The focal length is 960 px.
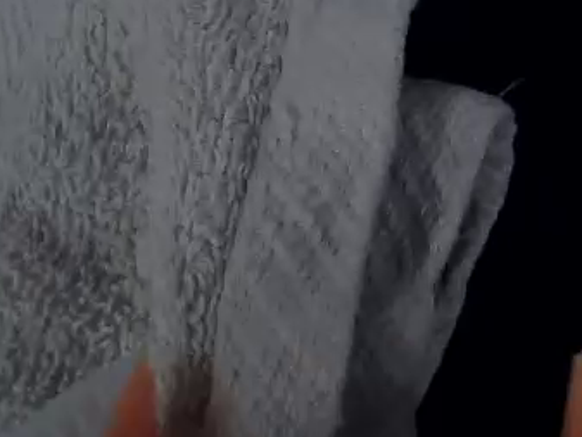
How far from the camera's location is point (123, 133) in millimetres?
144

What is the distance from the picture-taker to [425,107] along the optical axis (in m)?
0.129

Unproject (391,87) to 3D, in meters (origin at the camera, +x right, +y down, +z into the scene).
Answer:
(0.013, -0.017, 0.122)

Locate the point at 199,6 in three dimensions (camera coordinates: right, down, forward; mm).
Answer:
(-13, -31, 136)

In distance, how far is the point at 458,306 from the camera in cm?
13.3

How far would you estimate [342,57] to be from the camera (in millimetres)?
125

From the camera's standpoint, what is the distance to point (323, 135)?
0.409ft

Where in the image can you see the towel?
[296, 190]

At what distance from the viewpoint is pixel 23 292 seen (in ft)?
0.499

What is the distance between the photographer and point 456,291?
133mm

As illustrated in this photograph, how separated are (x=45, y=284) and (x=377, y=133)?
6.2cm

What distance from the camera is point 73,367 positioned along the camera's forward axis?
0.147 m

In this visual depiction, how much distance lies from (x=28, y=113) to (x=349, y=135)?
60 millimetres

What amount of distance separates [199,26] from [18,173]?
0.140 ft

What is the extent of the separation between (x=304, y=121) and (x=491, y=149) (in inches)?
1.04
